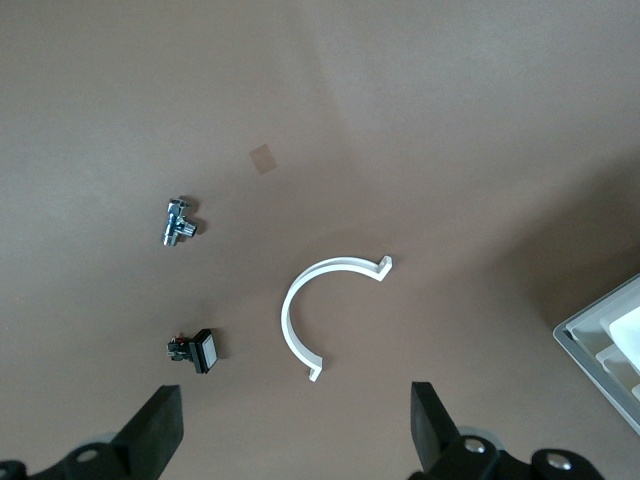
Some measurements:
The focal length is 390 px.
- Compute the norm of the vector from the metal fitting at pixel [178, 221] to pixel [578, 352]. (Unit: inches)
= 20
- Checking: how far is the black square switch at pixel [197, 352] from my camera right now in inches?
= 20
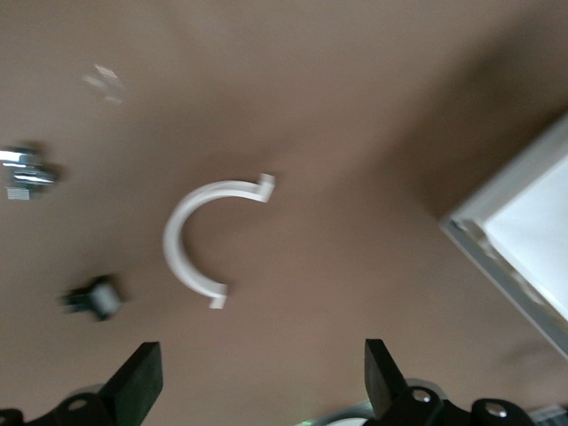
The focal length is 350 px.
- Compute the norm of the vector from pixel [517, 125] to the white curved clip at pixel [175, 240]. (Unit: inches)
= 17
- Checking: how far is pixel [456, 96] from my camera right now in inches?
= 15
